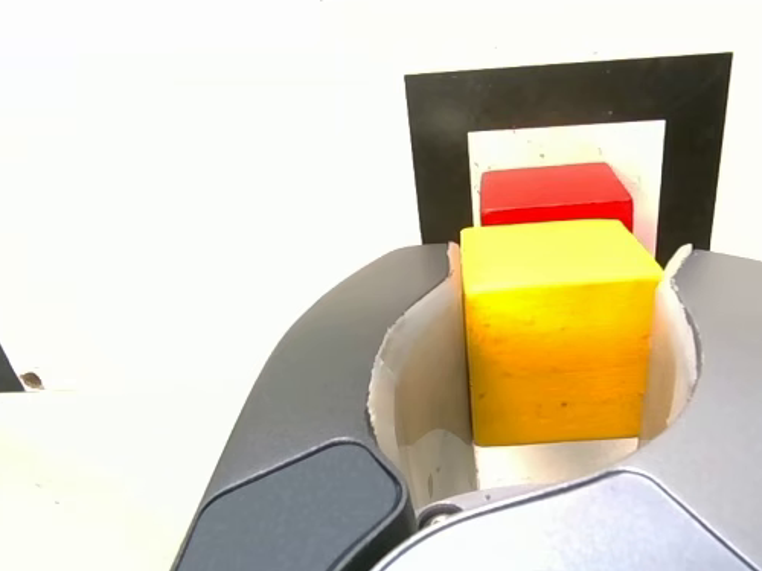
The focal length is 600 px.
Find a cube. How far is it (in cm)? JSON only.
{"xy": [573, 191], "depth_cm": 16.3}
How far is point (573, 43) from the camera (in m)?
0.17
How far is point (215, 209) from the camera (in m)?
0.20
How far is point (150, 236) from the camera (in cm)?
20.7
